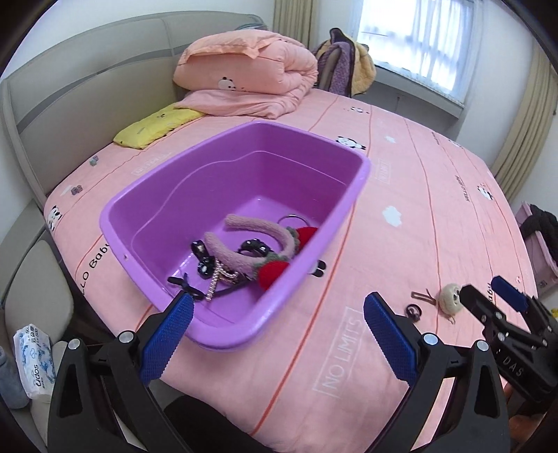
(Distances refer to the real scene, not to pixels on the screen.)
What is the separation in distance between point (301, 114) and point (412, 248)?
82.8 centimetres

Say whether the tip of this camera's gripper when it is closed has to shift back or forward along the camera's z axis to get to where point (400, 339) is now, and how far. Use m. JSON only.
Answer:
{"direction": "back", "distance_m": 0.061}

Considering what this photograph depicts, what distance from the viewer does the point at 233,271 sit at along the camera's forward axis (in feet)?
1.100

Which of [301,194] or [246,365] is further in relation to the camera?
[301,194]

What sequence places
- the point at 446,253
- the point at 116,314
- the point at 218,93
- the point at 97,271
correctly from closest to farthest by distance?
the point at 116,314 < the point at 97,271 < the point at 446,253 < the point at 218,93

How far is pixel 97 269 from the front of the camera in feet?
1.097

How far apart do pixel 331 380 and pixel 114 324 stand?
0.381 m

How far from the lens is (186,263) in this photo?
0.375 m

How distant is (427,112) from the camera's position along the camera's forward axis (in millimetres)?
1938

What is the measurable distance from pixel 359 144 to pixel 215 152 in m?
0.634

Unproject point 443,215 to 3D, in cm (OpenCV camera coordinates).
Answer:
(51.6, -5.5, 52.9)

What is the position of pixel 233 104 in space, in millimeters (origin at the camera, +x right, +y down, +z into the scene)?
(-208, -584, 830)

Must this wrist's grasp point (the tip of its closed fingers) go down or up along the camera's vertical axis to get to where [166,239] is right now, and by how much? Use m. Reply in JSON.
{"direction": "up", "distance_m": 0.025}

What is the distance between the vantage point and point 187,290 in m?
0.335

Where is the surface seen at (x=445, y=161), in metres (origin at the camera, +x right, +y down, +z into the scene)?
(0.859, -0.371, 0.812)

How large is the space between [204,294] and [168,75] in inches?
44.12

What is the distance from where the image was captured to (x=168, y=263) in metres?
0.345

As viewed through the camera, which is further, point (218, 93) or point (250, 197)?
point (218, 93)

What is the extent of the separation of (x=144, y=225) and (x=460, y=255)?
0.720 meters

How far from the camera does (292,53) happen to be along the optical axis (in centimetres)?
74.6

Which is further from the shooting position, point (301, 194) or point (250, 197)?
point (250, 197)

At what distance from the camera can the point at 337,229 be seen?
8.37 inches

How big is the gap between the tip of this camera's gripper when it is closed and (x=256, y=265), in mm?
189

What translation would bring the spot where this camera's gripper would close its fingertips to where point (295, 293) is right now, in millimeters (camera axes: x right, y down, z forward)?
(28, 69, 224)

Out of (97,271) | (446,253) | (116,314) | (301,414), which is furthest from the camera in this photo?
(446,253)

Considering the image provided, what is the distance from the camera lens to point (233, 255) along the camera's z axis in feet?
1.054

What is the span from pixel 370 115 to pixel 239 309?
129.5 cm
